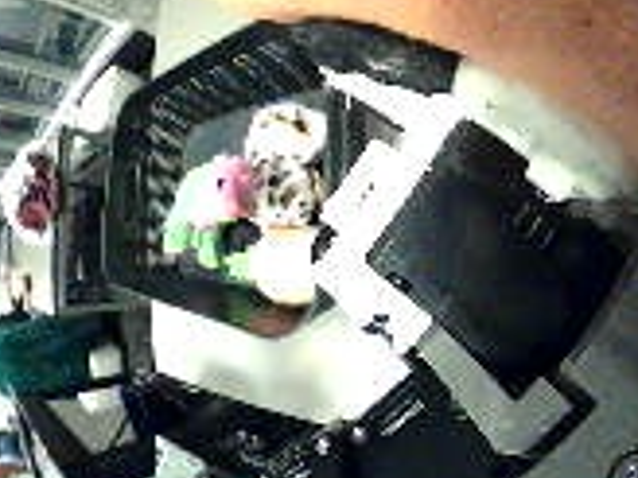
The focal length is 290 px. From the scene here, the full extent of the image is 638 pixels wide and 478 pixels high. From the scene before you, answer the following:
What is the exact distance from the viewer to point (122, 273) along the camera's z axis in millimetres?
396

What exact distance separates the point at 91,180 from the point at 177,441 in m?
2.71

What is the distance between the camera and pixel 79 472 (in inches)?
14.79

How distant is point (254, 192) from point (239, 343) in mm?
252

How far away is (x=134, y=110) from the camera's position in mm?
385

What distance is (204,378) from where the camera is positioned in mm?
443

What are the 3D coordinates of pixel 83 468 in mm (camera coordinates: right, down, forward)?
(-485, 527, 395)

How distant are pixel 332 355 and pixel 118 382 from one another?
132.7 cm

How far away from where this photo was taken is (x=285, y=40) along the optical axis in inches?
10.66

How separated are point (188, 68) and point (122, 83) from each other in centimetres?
187.6

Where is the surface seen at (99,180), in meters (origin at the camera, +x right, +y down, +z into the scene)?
(-1.892, -0.533, 2.061)

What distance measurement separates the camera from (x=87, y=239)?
208.7 cm

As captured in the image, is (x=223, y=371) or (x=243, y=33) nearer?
(x=243, y=33)

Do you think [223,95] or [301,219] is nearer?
[301,219]

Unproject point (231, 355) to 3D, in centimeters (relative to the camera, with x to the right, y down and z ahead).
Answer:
(-12.8, 18.1, 41.7)

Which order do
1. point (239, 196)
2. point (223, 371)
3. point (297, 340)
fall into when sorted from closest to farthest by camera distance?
1. point (239, 196)
2. point (297, 340)
3. point (223, 371)

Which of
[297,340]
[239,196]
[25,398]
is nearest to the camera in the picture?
[239,196]

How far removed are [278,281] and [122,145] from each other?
34.8cm

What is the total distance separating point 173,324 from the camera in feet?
1.60

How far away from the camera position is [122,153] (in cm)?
38.5

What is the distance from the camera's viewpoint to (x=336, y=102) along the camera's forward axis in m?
0.23

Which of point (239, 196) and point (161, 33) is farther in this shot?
point (161, 33)

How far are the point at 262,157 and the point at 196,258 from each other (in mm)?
239
